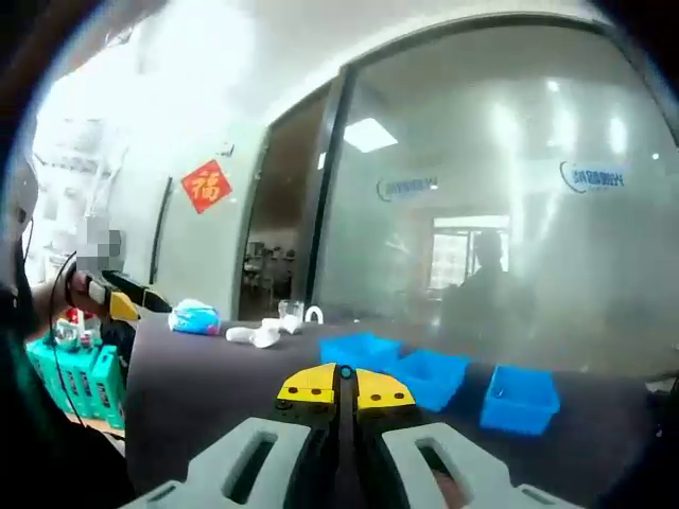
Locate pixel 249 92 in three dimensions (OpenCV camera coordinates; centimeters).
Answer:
(-96.3, -159.7, 152.1)

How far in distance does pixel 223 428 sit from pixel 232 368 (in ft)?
0.589

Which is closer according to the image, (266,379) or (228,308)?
(266,379)

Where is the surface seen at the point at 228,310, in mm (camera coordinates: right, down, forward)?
(-976, 391, 1567)

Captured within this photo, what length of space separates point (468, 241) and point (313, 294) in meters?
0.669

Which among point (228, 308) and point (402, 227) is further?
point (228, 308)

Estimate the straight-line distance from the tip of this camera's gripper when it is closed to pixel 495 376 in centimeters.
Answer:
35.8

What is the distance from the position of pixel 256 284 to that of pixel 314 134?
1.173 meters

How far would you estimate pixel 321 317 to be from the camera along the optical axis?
0.870 metres

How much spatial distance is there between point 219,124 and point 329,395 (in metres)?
2.102

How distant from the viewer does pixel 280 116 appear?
1.580 metres

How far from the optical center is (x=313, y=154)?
107.0cm

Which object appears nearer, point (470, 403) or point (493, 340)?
point (470, 403)

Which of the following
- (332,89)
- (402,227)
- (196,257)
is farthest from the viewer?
(196,257)

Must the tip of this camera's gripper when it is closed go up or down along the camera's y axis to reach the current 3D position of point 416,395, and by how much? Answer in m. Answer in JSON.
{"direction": "down", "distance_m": 0.156}

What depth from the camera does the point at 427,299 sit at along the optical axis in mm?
649

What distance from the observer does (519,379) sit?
29.3 centimetres

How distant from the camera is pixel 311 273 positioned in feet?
3.174

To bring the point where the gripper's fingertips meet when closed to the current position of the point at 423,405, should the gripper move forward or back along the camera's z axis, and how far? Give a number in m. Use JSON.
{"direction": "forward", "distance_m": 0.158}

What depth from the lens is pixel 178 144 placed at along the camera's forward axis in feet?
3.910

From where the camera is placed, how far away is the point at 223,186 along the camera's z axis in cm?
150.3

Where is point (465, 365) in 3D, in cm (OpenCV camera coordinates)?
(21.7, 19.9, 35.6)

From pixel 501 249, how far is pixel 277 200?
1381 mm

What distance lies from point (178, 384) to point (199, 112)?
80.37 inches

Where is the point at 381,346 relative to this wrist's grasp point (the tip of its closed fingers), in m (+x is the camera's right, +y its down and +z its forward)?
(0.063, 0.155, 0.396)

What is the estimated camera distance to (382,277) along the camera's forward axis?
0.769 meters

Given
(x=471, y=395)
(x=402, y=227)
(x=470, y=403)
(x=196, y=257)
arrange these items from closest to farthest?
(x=470, y=403) < (x=471, y=395) < (x=402, y=227) < (x=196, y=257)
